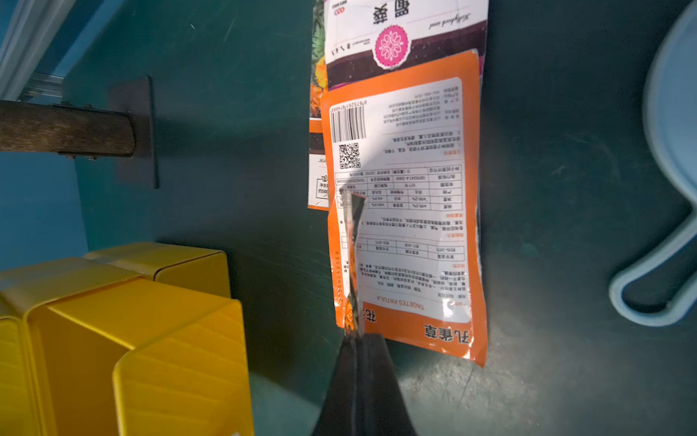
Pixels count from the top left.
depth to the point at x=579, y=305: 5.7 inches
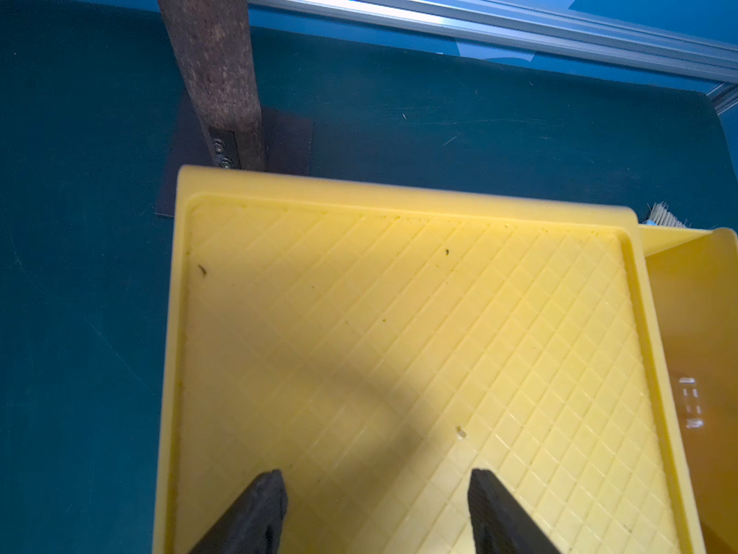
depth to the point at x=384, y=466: 4.3 inches
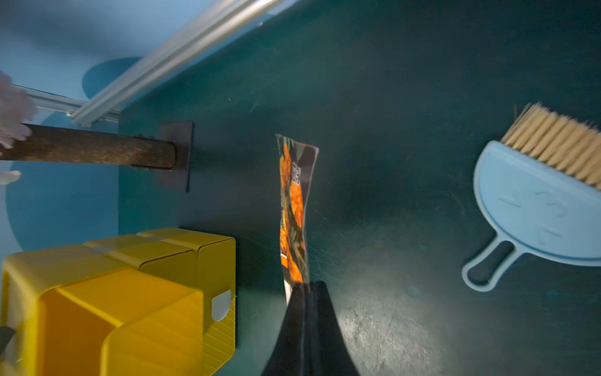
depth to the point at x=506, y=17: 7.9 inches
